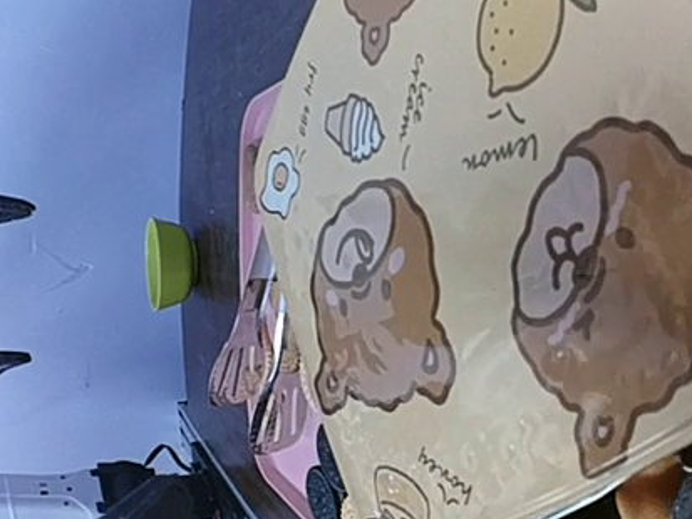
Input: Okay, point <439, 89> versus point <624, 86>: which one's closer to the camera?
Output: point <624, 86>
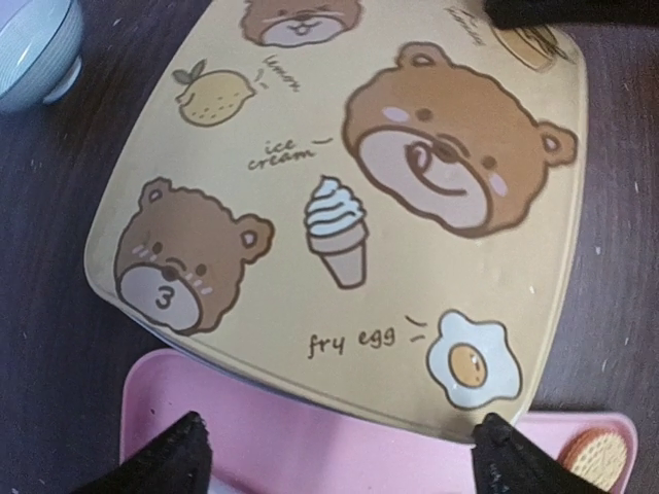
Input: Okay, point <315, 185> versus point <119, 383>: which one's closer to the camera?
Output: point <315, 185>
